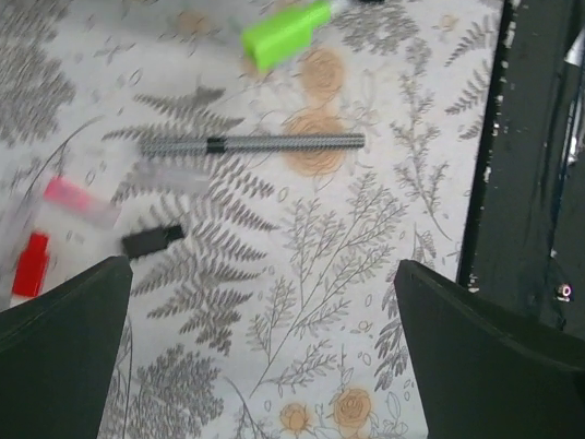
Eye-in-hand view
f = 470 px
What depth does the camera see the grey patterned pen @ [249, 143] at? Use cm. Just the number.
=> 26.5
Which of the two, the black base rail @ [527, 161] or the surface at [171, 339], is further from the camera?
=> black base rail @ [527, 161]
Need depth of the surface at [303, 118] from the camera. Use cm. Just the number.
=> 27.9
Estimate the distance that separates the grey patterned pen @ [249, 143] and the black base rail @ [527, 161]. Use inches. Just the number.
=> 7.7
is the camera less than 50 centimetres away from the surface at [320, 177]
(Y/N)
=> Y.
